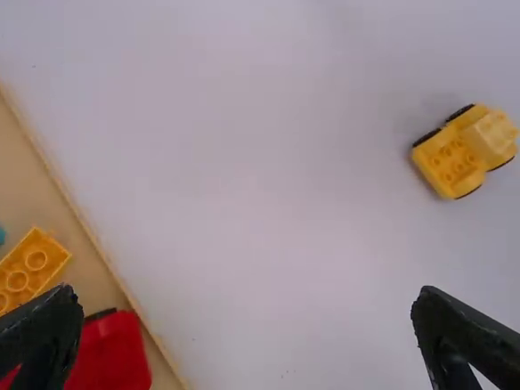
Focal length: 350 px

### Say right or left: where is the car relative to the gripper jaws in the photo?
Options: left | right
right

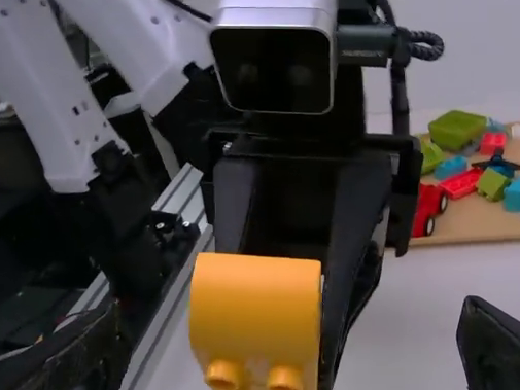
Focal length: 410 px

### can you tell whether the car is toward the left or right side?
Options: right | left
right

